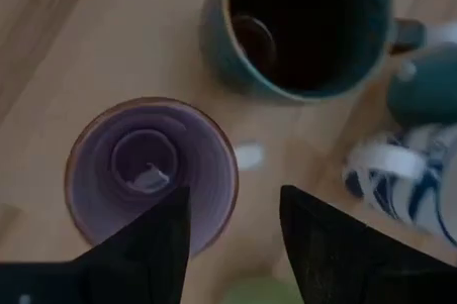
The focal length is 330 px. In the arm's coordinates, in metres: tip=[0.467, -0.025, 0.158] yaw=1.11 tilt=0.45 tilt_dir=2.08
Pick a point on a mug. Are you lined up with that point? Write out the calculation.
Mug: at (440, 176)
Where the gripper would land: (170, 173)
Error right in the picture ≈ 0.153 m
Error up in the picture ≈ 0.001 m
Picture right, in the arm's axes = (cos(yaw), sin(yaw)) = (cos(1.11), sin(1.11)) = (0.445, 0.896)
Picture up, in the arm's axes = (-sin(yaw), cos(yaw)) = (-0.896, 0.445)
Move = error right × picture right + error up × picture up = 0.153 × (0.445, 0.896) + 0.001 × (-0.896, 0.445) = (0.067, 0.138) m
New position = tip + move = (0.467, -0.025) + (0.067, 0.138) = (0.534, 0.113) m
Length of the move = √(0.067² + 0.138²) = 0.153 m
Lined up (within 0.02 m)? 0.153 ≥ 0.02, so no
